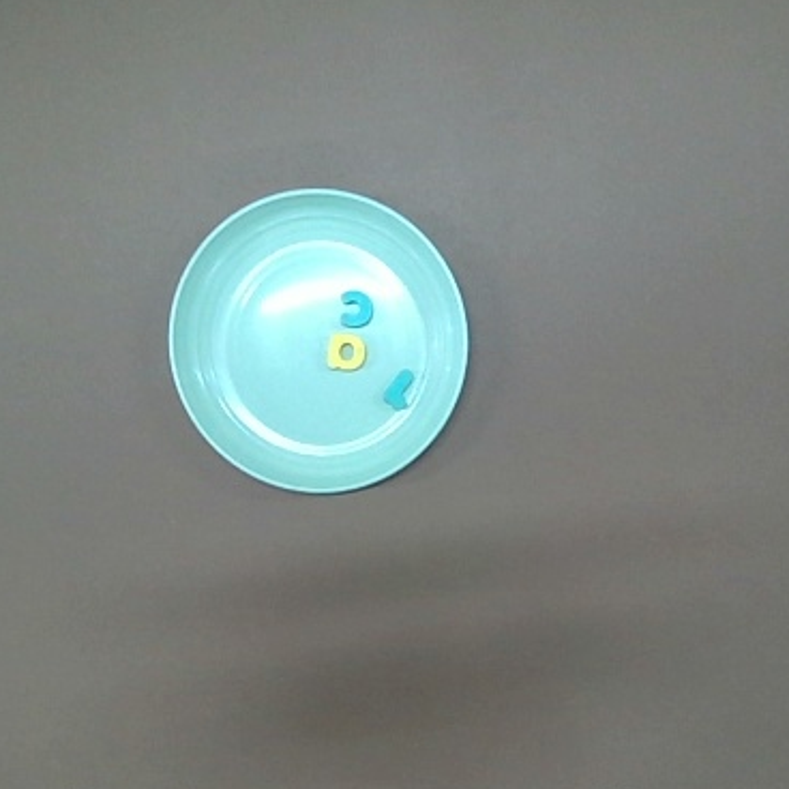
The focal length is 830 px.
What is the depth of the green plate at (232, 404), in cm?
54.2
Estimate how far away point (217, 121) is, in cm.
54.7
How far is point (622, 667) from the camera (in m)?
0.61
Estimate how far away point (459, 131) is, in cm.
54.9
